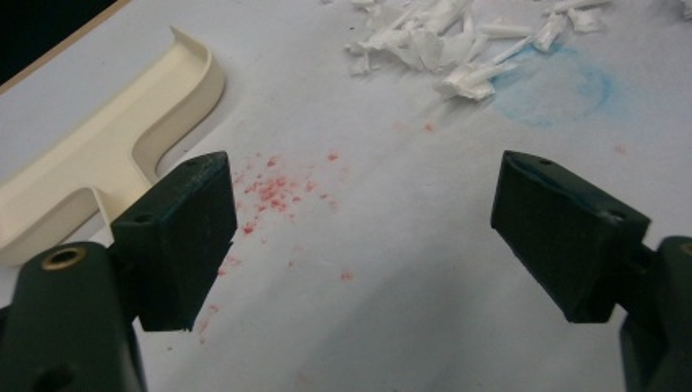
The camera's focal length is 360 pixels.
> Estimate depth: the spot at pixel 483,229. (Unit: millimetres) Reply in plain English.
The spot at pixel 483,229 sits 127 millimetres from the camera.
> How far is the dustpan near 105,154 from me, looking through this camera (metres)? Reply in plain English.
In this image, the depth of the dustpan near 105,154 is roughly 0.224 metres.
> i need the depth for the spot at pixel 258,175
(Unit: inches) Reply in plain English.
The z-distance from the camera to the spot at pixel 258,175 is 6.9 inches.
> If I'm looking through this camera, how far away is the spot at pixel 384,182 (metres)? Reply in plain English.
Relative to the camera, the spot at pixel 384,182 sits at a depth of 0.150 metres.
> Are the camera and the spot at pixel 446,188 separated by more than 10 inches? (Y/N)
N
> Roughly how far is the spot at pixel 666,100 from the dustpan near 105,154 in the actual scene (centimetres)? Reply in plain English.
The Euclidean distance from the spot at pixel 666,100 to the dustpan near 105,154 measures 28.8 centimetres.
